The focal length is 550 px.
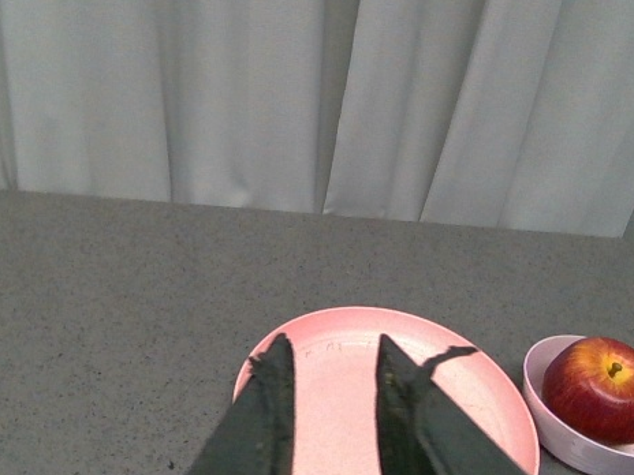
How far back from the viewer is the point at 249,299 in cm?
56.0

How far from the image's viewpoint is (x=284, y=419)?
0.253 feet

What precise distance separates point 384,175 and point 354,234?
0.083 meters

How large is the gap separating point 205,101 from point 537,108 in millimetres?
391

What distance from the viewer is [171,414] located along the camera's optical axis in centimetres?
42.7

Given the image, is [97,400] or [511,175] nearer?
[97,400]

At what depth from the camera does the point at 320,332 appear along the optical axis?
0.500m

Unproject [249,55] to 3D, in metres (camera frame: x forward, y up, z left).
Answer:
(0.615, 0.205, 0.077)

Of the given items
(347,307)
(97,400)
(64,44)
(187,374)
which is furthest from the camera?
(64,44)

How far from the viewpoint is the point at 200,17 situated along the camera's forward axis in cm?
60.2

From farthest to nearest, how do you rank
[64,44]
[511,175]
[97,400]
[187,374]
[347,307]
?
1. [511,175]
2. [64,44]
3. [347,307]
4. [187,374]
5. [97,400]

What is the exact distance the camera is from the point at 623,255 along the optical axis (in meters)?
0.708

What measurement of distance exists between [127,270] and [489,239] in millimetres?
446

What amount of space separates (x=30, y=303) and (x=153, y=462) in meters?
0.237

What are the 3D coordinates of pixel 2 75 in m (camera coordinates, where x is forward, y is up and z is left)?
(0.644, 0.200, 0.388)

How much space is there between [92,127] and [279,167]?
0.240 meters

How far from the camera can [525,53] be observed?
60.3cm

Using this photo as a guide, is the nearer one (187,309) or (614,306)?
(187,309)

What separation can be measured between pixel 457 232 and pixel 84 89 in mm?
496

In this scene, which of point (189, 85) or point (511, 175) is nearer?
point (189, 85)

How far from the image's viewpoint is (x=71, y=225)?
25.57 inches

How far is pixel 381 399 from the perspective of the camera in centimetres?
9.4

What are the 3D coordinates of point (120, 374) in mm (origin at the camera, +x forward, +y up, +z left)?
(457, -119, 170)
